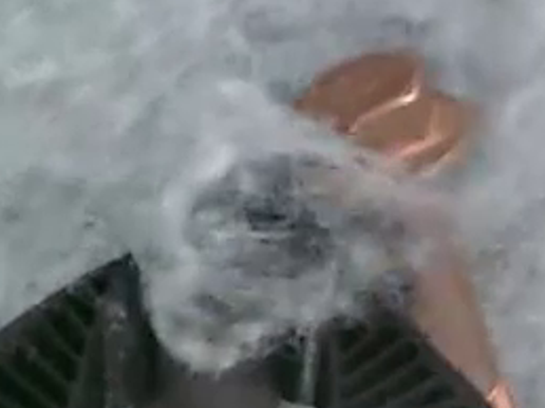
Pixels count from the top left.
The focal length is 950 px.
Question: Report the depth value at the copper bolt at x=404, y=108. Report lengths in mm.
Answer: 117 millimeters

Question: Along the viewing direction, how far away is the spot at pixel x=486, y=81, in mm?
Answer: 124 millimeters

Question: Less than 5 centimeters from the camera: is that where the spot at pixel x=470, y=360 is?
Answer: no

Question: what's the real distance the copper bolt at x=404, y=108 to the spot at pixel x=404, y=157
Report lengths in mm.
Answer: 6 millimeters

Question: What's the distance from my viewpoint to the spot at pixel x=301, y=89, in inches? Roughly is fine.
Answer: 5 inches

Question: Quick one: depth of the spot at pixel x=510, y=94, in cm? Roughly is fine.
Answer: 13 centimeters

